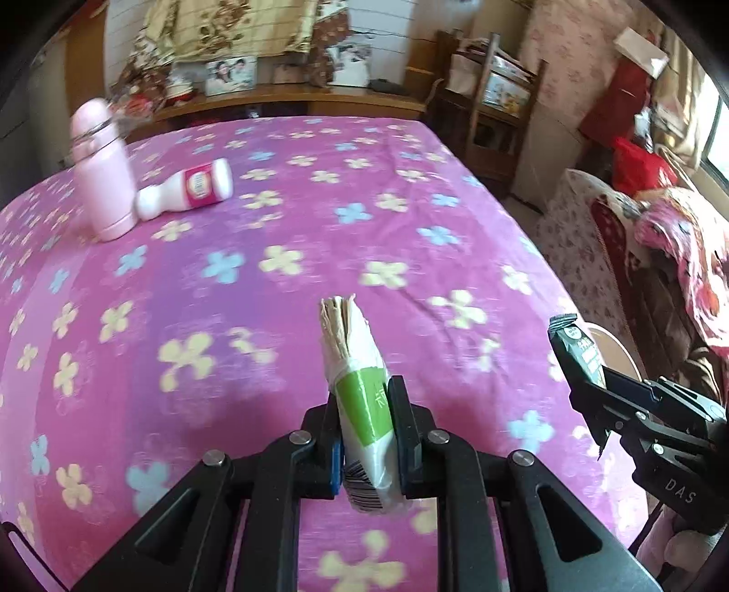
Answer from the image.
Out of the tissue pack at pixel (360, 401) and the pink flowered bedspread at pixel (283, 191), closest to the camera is the tissue pack.
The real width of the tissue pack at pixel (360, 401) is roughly 17 millimetres.
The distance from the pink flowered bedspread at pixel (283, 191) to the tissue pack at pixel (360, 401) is 287 millimetres.
